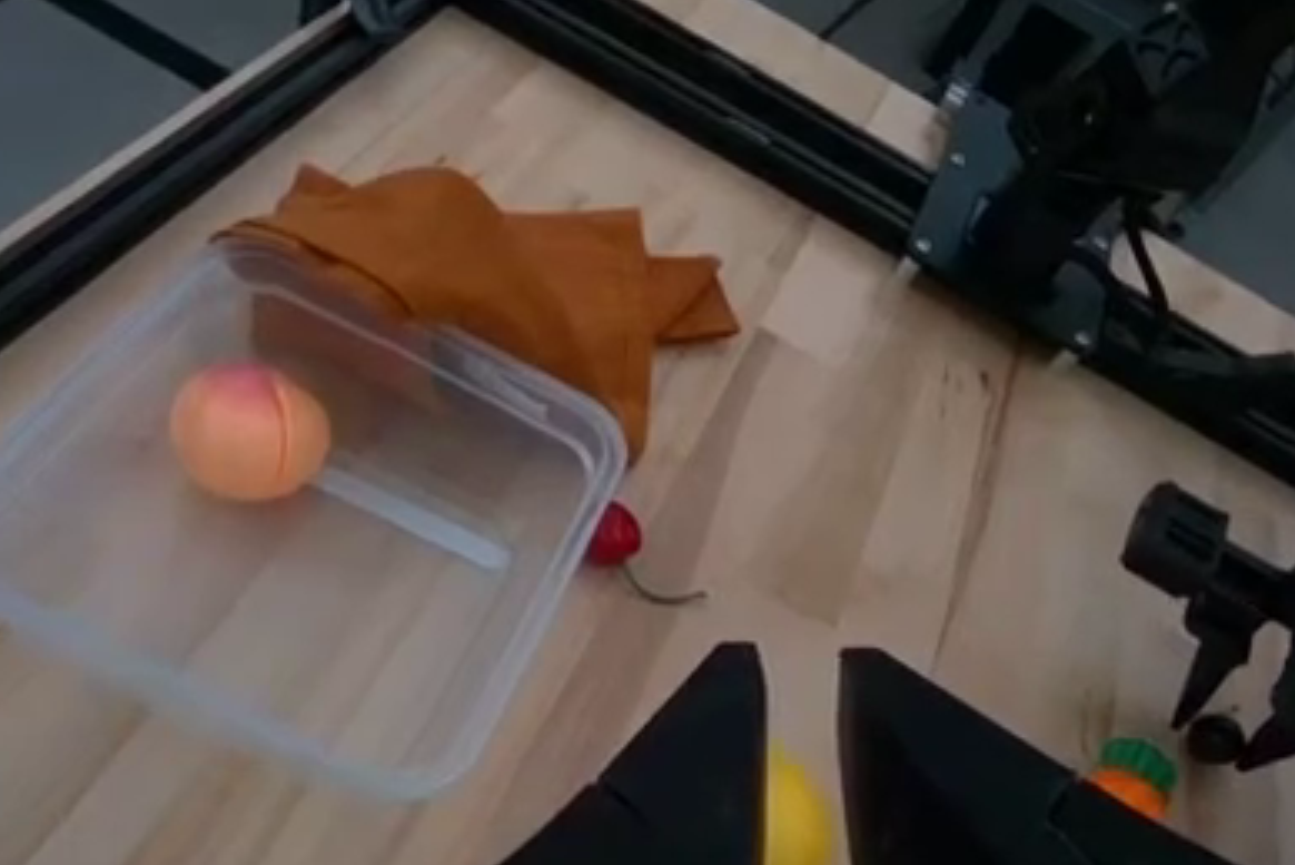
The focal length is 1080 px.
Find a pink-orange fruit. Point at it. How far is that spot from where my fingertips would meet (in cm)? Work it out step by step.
Where the fingertips would meet: pixel (806, 711), depth ≈ 11.0 cm
Pink-orange fruit: pixel (248, 432), depth ≈ 37.3 cm
Forward = object depth - fingertip depth = 37.3 - 11.0 = 26.3 cm
Right of the fingertips ≈ -16.8 cm
Down from the fingertips ≈ -5.0 cm
Distance = sqrt(forward^2 + right^2 + down^2) = sqrt(26.3^2 + (-16.8)^2 + (-5.0)^2) = 31.6 cm
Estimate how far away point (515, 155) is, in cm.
57.1
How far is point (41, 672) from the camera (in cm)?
34.4
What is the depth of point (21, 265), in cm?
41.9
